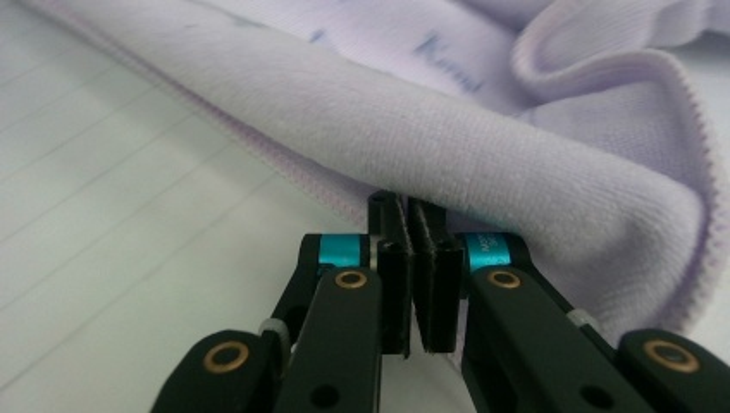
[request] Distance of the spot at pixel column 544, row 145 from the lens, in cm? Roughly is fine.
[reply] Approx. 8 centimeters.
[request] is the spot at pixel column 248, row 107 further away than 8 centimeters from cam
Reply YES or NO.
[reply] YES.
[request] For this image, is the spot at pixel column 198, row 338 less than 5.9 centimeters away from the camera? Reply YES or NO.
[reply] NO.
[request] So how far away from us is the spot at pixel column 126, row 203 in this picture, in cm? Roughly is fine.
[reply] Approx. 12 centimeters.
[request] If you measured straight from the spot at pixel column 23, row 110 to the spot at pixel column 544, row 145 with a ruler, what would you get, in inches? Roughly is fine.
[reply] Approx. 7 inches.
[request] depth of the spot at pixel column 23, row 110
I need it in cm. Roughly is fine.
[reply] Approx. 13 centimeters.
